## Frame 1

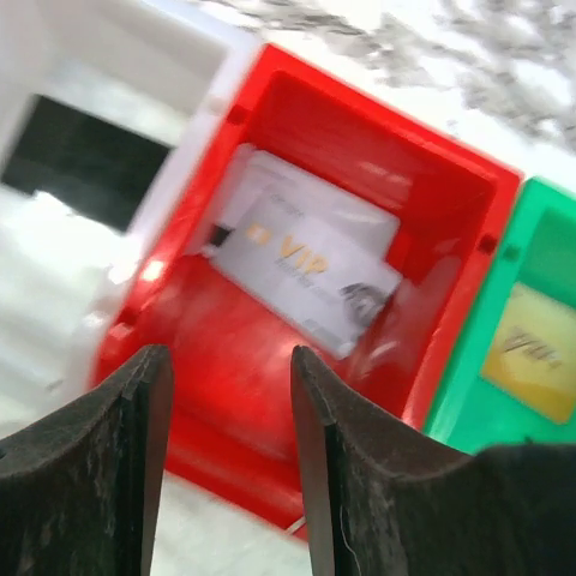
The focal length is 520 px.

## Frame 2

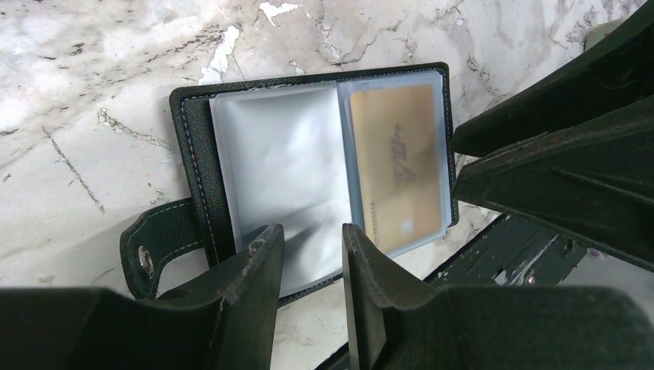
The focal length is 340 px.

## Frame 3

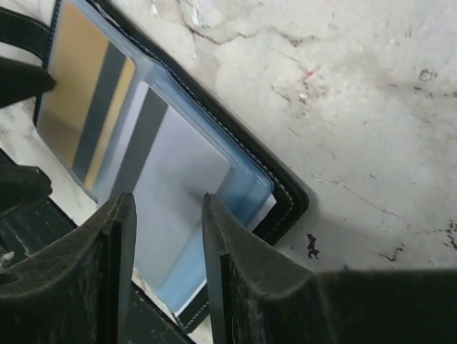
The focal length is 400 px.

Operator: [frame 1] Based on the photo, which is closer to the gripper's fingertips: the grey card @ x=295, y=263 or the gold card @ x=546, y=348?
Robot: grey card
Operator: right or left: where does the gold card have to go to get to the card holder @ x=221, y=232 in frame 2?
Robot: left
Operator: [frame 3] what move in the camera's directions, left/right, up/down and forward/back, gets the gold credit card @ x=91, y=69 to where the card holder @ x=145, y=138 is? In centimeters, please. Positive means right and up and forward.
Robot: 2.8, -3.4, -1.5
